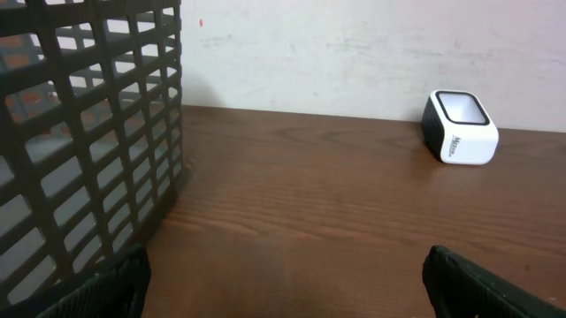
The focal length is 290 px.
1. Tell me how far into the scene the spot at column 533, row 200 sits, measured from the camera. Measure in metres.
0.403 metres
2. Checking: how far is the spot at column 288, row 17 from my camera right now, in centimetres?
49.3 centimetres
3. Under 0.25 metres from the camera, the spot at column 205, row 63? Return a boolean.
false
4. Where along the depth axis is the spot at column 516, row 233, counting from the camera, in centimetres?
34.5 centimetres
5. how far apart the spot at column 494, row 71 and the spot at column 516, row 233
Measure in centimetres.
33.0 centimetres
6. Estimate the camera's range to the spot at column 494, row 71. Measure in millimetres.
527 millimetres
